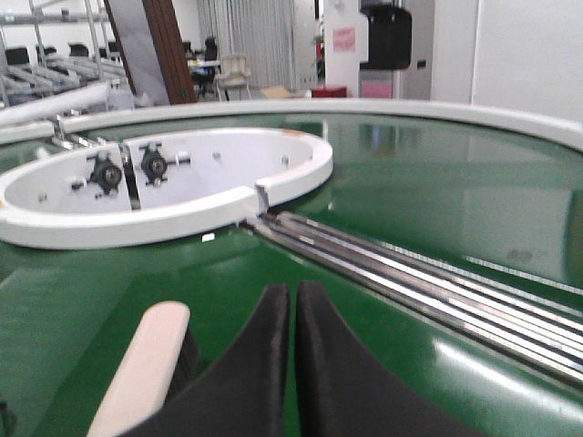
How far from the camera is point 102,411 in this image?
277mm

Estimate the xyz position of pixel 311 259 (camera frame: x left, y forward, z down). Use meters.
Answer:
(-0.025, 0.551, 0.068)

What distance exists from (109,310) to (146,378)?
198mm

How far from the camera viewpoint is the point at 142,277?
1.726 feet

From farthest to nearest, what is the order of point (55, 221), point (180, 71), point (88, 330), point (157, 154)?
1. point (180, 71)
2. point (157, 154)
3. point (55, 221)
4. point (88, 330)

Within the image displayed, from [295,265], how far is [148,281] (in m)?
0.17

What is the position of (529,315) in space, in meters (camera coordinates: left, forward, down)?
(-0.218, 0.416, 0.102)

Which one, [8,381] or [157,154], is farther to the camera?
[157,154]

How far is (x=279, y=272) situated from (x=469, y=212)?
309 millimetres

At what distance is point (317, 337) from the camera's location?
9.4 centimetres

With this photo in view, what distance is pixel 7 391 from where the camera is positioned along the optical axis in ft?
1.19

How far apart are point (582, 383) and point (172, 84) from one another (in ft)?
6.55

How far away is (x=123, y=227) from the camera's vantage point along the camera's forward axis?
593mm

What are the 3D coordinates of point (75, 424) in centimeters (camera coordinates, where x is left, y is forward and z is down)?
(15.6, 32.7, 15.9)

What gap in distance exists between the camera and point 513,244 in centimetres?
54.6

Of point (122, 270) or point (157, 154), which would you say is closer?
point (122, 270)

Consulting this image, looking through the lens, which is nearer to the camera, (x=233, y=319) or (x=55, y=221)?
(x=233, y=319)

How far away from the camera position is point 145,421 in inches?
3.92

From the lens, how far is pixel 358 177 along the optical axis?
0.84 metres

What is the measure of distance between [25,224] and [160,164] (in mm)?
514

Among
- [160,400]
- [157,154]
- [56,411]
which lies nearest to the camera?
[160,400]

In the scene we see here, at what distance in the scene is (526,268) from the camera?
492 mm

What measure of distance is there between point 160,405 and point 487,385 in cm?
23.3
